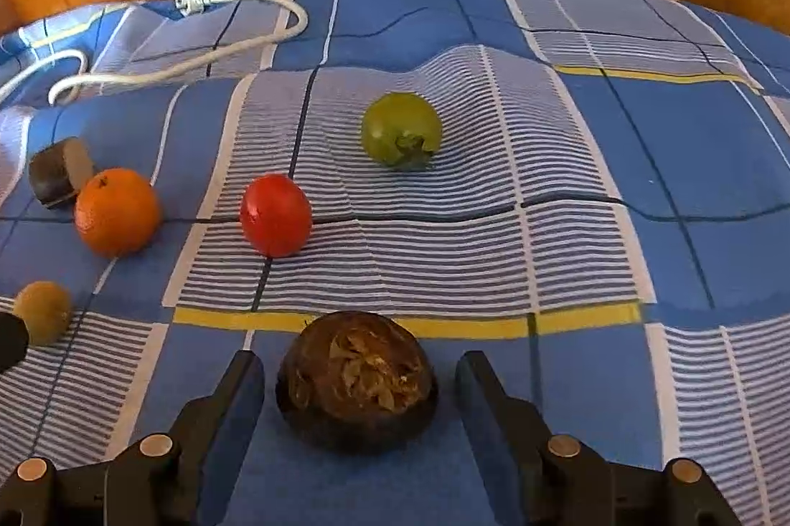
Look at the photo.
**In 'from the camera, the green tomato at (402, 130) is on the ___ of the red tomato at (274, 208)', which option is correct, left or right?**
right

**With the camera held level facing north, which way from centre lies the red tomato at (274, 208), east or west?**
west

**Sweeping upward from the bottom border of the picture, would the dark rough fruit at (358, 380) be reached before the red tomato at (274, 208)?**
yes

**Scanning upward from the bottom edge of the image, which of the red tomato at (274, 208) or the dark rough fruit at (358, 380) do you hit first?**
the dark rough fruit

